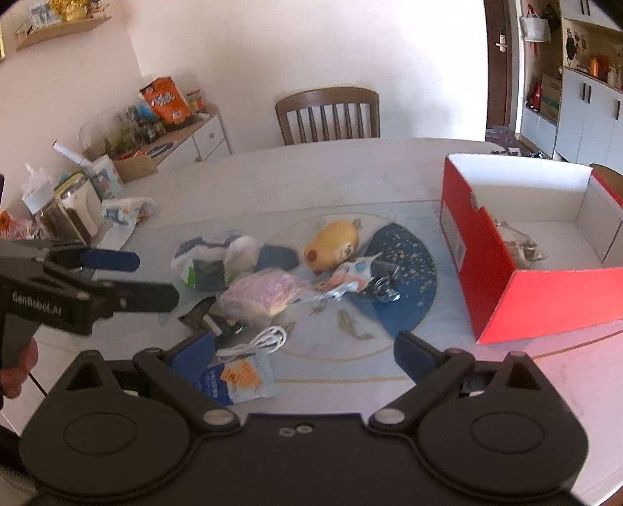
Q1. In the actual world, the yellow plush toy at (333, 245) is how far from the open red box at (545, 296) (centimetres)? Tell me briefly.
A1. I get 22.9 cm.

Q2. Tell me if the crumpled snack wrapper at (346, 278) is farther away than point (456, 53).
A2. no

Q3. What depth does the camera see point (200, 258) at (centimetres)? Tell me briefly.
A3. It's 34.9 cm away.

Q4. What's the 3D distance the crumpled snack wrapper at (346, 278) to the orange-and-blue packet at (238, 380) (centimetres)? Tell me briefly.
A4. Looks like 15.0 cm.

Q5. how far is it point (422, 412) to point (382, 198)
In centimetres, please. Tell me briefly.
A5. The distance is about 43.2 cm.

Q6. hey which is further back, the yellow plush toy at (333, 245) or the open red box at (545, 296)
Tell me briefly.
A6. The yellow plush toy, by depth.

